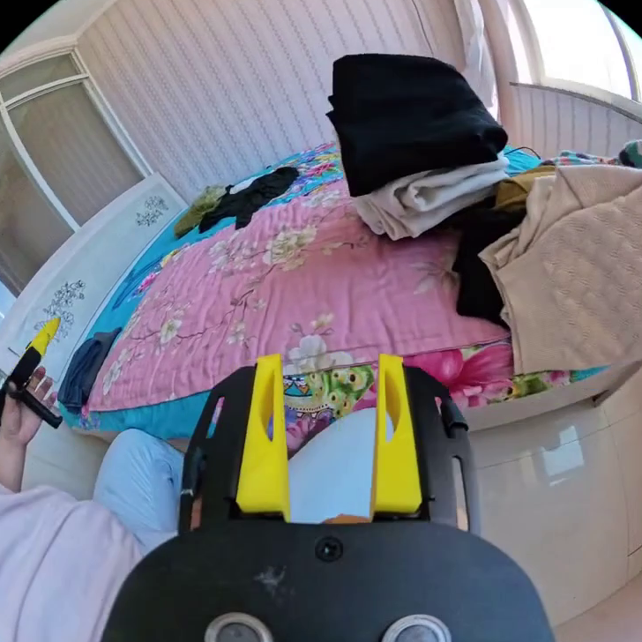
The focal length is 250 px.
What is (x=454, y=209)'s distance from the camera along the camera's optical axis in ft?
1.60

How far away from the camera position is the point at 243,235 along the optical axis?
104.8cm

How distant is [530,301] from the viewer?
32.3 centimetres

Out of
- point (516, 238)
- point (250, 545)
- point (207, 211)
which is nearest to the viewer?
point (250, 545)

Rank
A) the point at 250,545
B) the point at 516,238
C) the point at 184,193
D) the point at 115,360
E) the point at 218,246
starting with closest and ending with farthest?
the point at 250,545 < the point at 516,238 < the point at 115,360 < the point at 218,246 < the point at 184,193

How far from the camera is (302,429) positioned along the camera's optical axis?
467mm

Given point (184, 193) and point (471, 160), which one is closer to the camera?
point (471, 160)

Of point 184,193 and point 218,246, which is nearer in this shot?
point 218,246

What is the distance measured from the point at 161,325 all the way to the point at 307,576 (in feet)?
3.18

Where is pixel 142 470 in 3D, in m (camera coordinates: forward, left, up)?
(0.466, 0.471, -0.364)

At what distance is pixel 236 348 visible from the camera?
1.853 feet

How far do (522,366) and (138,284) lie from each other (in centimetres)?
193.2

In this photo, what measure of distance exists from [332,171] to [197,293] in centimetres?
98.3

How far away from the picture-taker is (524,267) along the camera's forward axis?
32.6 cm

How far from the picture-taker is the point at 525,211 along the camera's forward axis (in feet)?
1.07

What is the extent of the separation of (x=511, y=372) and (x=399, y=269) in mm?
321

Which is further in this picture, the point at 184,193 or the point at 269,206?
the point at 184,193

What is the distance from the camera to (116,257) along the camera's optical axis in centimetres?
155.6

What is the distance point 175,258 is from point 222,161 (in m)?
1.47

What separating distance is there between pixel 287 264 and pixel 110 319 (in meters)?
1.32

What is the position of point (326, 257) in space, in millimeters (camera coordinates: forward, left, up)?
(671, -14, 173)

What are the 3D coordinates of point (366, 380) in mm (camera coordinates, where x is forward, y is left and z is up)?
(431, -82, -106)

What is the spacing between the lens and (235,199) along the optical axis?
58.61 inches
